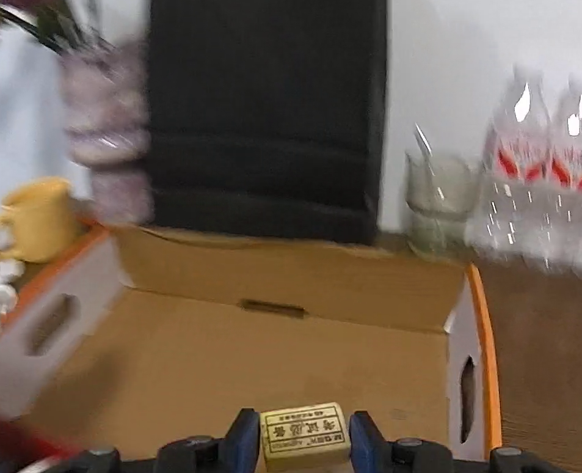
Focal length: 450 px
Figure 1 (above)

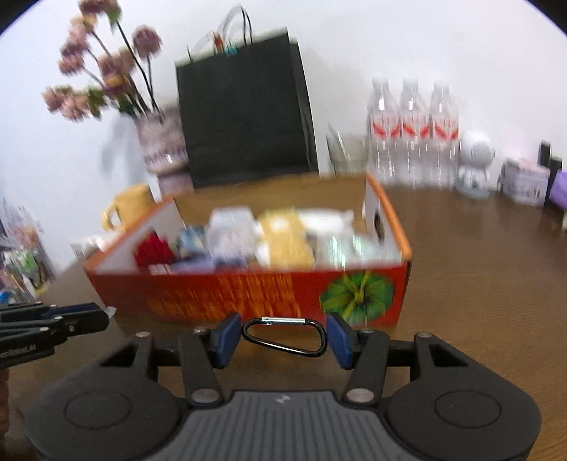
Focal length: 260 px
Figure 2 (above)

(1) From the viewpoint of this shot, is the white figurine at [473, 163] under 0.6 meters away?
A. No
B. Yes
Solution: B
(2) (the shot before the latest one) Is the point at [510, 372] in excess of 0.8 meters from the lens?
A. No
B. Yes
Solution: A
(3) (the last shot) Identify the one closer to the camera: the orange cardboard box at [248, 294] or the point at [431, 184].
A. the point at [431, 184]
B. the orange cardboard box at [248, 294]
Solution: B
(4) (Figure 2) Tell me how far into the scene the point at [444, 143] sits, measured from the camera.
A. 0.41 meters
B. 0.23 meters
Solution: A
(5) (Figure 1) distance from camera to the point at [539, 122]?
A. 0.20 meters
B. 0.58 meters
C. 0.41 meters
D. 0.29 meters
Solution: C
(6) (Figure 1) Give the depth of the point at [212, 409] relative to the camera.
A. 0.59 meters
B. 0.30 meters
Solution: B
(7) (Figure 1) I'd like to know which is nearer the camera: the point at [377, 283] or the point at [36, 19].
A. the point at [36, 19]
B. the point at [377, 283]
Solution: B
